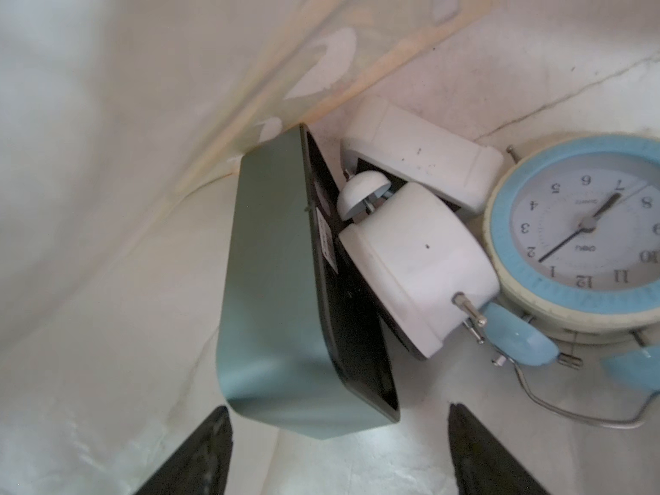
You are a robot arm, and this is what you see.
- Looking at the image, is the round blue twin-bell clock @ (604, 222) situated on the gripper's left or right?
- Right
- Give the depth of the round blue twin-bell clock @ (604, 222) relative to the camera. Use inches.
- 4.8 inches
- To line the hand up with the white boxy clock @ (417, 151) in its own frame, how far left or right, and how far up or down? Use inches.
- 1.7 inches right, 2.6 inches up
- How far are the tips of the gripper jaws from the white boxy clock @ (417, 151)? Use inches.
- 4.9 inches
